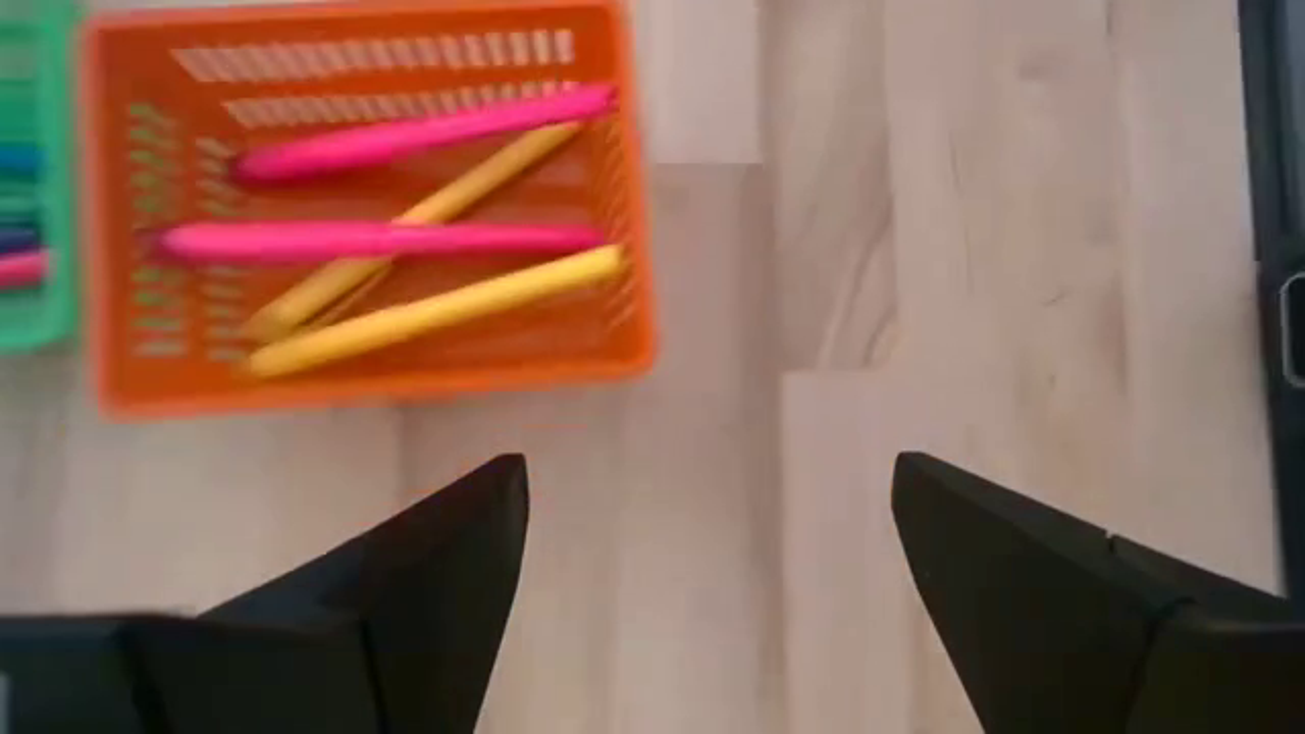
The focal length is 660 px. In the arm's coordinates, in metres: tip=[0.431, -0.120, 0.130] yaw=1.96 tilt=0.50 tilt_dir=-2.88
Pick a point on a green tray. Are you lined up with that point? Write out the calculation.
Green tray: pixel (47, 327)
Where the gripper would land: (662, 480)
Gap right in the picture ≈ -0.173 m
Gap up in the picture ≈ 0.043 m
Picture right, in the arm's axes = (cos(yaw), sin(yaw)) = (cos(1.96), sin(1.96)) = (-0.379, 0.925)
Picture up, in the arm's axes = (-sin(yaw), cos(yaw)) = (-0.925, -0.379)
Move = gap right × picture right + gap up × picture up = -0.173 × (-0.379, 0.925) + 0.043 × (-0.925, -0.379) = (0.026, -0.176) m
New position = tip + move = (0.431, -0.120) + (0.026, -0.176) = (0.457, -0.296) m
Length of the move = √(0.026² + (-0.176)²) = 0.178 m
Lined up (within 0.02 m)? 0.178 ≥ 0.02, so no
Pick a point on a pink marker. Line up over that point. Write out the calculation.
Pink marker: pixel (351, 149)
Where the gripper would land: (662, 480)
Gap right in the picture ≈ -0.104 m
Gap up in the picture ≈ 0.108 m
Picture right, in the arm's axes = (cos(yaw), sin(yaw)) = (cos(1.96), sin(1.96)) = (-0.379, 0.925)
Picture up, in the arm's axes = (-sin(yaw), cos(yaw)) = (-0.925, -0.379)
Move = gap right × picture right + gap up × picture up = -0.104 × (-0.379, 0.925) + 0.108 × (-0.925, -0.379) = (-0.060, -0.137) m
New position = tip + move = (0.431, -0.120) + (-0.060, -0.137) = (0.371, -0.257) m
Length of the move = √((-0.060)² + (-0.137)²) = 0.150 m
Lined up before moving (within 0.02 m)? 0.150 ≥ 0.02, so no
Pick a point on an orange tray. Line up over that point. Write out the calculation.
Orange tray: pixel (211, 82)
Where the gripper would land: (662, 480)
Gap right in the picture ≈ -0.145 m
Gap up in the picture ≈ 0.125 m
Picture right, in the arm's axes = (cos(yaw), sin(yaw)) = (cos(1.96), sin(1.96)) = (-0.379, 0.925)
Picture up, in the arm's axes = (-sin(yaw), cos(yaw)) = (-0.925, -0.379)
Move = gap right × picture right + gap up × picture up = -0.145 × (-0.379, 0.925) + 0.125 × (-0.925, -0.379) = (-0.061, -0.181) m
New position = tip + move = (0.431, -0.120) + (-0.061, -0.181) = (0.370, -0.301) m
Length of the move = √((-0.061)² + (-0.181)²) = 0.191 m
Lined up before moving (within 0.02 m)? 0.191 ≥ 0.02, so no
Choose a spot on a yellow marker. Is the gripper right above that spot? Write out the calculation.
Yellow marker: pixel (392, 325)
Where the gripper would land: (662, 480)
Gap right in the picture ≈ -0.086 m
Gap up in the picture ≈ 0.048 m
Picture right, in the arm's axes = (cos(yaw), sin(yaw)) = (cos(1.96), sin(1.96)) = (-0.379, 0.925)
Picture up, in the arm's axes = (-sin(yaw), cos(yaw)) = (-0.925, -0.379)
Move = gap right × picture right + gap up × picture up = -0.086 × (-0.379, 0.925) + 0.048 × (-0.925, -0.379) = (-0.012, -0.098) m
New position = tip + move = (0.431, -0.120) + (-0.012, -0.098) = (0.419, -0.218) m
Length of the move = √((-0.012)² + (-0.098)²) = 0.099 m
Lined up (within 0.02 m)? 0.099 ≥ 0.02, so no
